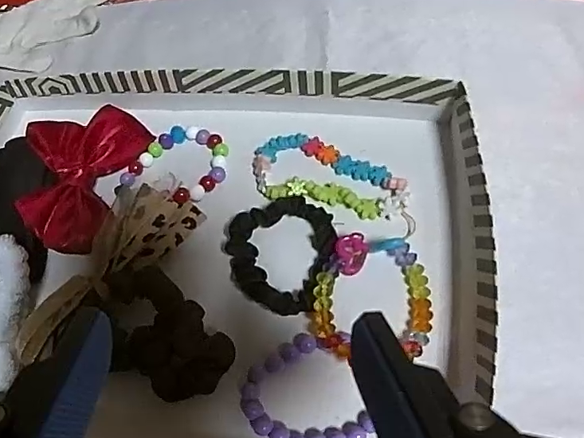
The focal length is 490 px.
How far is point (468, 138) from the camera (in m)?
0.247
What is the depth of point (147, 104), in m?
0.338
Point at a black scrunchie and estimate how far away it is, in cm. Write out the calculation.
Pixel: (249, 279)
Opposite edges: (255, 302), (297, 196)
Apparent span = √((297 − 255)² + (302 − 196)²) = 114 px
Physical span ≈ 6.2 cm
Depth = focal length × physical span / apparent span = 490 × 6.2 / 114 = 26.6 cm
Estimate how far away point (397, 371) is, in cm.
8.8
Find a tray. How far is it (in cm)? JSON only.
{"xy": [413, 125], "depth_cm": 29.4}
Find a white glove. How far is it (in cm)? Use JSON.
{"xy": [19, 38], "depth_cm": 43.3}
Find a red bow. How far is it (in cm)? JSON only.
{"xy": [68, 211], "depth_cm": 27.5}
